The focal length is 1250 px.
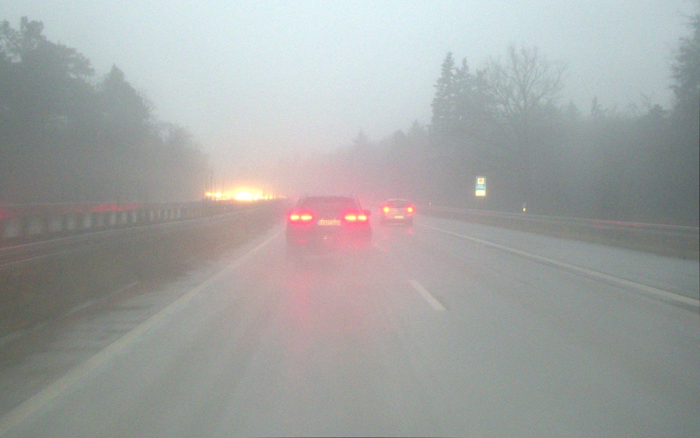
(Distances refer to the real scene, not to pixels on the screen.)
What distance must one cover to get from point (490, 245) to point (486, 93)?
31.4ft

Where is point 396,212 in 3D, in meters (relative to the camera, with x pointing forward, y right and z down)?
(64.63, 2.52, -0.08)

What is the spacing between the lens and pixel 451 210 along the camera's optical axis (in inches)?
3140

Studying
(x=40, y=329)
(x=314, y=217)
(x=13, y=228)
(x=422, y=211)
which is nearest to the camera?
(x=40, y=329)

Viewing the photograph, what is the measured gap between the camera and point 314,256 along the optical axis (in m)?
25.7

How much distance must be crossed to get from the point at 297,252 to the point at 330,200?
1.25 metres

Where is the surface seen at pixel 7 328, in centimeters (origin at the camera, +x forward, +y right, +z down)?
(1233, -336, 112)

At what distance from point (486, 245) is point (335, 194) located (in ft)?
179

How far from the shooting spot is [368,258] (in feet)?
84.4

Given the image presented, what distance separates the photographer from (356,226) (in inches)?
1014

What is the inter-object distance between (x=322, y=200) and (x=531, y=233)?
5502 centimetres

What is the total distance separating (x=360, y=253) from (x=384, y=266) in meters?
0.57

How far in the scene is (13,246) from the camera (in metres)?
16.7

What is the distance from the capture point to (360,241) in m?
25.7

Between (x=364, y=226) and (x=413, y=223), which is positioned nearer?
(x=364, y=226)

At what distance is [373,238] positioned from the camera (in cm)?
2568

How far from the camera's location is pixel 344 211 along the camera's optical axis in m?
25.7

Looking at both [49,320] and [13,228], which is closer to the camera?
[49,320]

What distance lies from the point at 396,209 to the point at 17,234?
48.3 metres

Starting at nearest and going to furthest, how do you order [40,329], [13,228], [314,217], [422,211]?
[40,329] < [13,228] < [314,217] < [422,211]

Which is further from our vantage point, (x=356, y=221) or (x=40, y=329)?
(x=356, y=221)

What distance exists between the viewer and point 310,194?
25.7 meters

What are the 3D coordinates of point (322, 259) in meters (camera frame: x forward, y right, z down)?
(25.75, -0.53, 0.92)
